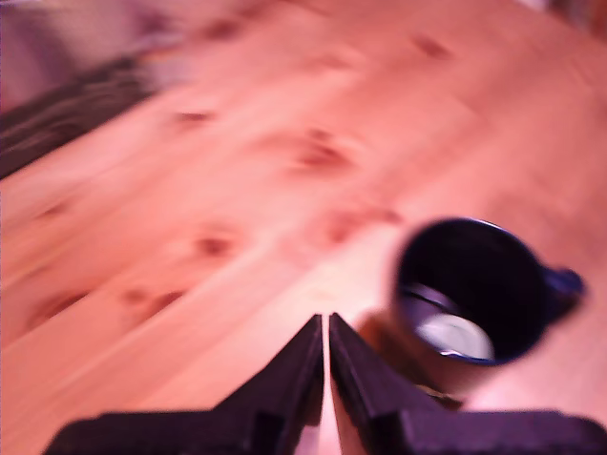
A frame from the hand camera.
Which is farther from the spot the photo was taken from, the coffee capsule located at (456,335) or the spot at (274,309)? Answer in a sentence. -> In terms of distance to the camera, between the coffee capsule located at (456,335) and the spot at (274,309) the larger belongs to the spot at (274,309).
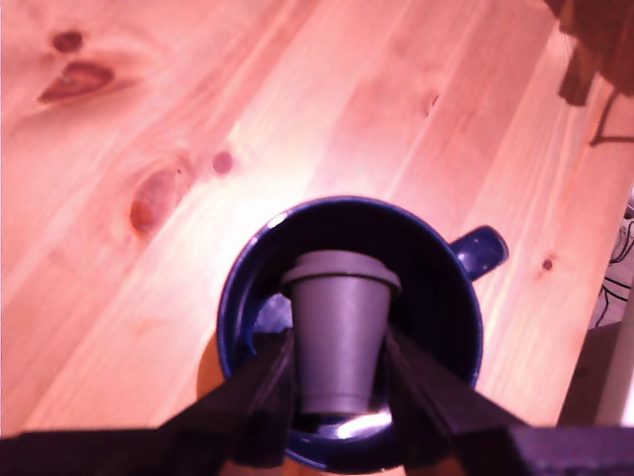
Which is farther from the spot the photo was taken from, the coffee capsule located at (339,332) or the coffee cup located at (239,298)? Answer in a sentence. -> In terms of distance to the camera, between the coffee capsule located at (339,332) and the coffee cup located at (239,298) the larger belongs to the coffee cup.
